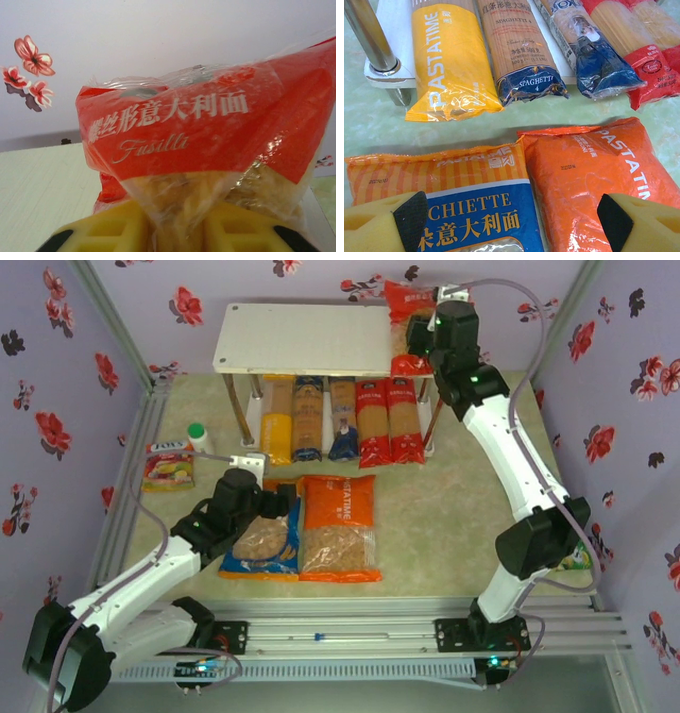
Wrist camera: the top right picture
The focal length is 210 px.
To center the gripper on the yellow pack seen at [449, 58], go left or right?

The side of the gripper that the yellow pack seen at [449, 58] is on is the left.

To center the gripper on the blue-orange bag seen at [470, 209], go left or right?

The side of the gripper that the blue-orange bag seen at [470, 209] is on is the left.

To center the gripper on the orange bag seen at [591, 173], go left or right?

The side of the gripper that the orange bag seen at [591, 173] is on is the right.

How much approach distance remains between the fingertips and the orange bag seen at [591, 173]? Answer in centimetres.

Along the tool axis, the orange bag seen at [591, 173] sits beyond the tool tip by 10.2 cm.

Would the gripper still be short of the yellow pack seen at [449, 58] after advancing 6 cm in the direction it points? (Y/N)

Y

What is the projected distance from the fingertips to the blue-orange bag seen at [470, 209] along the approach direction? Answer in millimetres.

Counting only the direction the gripper points, the blue-orange bag seen at [470, 209] is ahead of the jaw tips by 52 mm.

